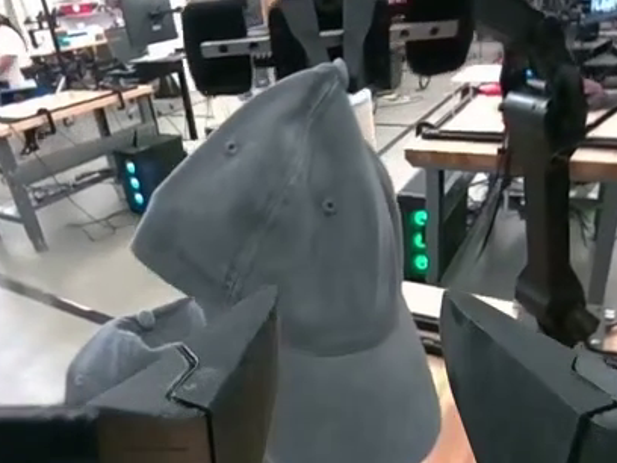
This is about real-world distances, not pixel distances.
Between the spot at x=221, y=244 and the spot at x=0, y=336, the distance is 2.70 meters.
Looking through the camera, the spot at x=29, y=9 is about 4.69 meters away.
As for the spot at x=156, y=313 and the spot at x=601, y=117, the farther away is the spot at x=601, y=117.
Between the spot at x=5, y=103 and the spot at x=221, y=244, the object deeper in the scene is the spot at x=5, y=103.
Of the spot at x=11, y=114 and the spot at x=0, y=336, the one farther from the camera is the spot at x=11, y=114.
